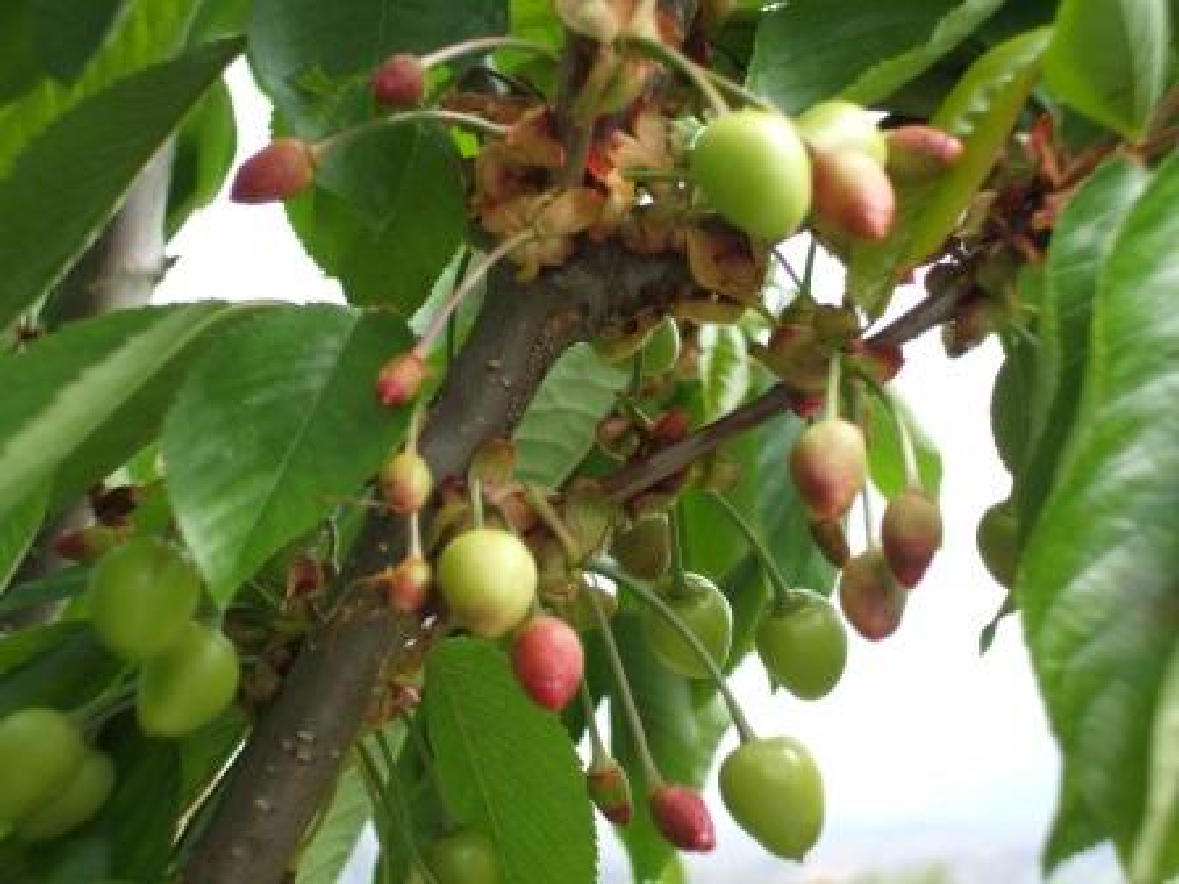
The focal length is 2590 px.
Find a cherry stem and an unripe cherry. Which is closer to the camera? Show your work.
Cherry stem: at (625, 690), depth: about 34.0 cm
Unripe cherry: at (911, 535), depth: about 29.1 cm
Compare the depths: 29.1 < 34.0
Answer: unripe cherry
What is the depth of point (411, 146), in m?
0.335
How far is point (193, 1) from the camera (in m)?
0.419
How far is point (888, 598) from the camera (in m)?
0.299
